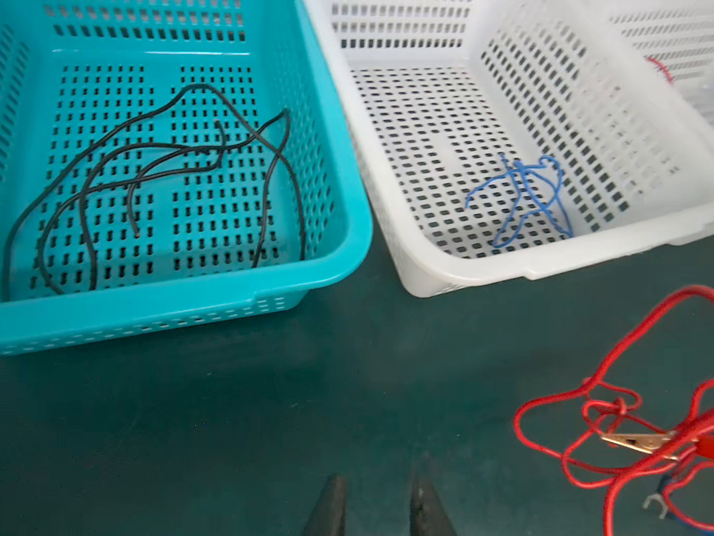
(1) would the teal basket at (14, 81) travel farther from the camera or closer to it on its way to the white basket at (466, 81)?
Solution: farther
(2) In the picture, would the white basket at (466, 81) be moved right or left to get to the teal basket at (14, 81)?
Solution: left
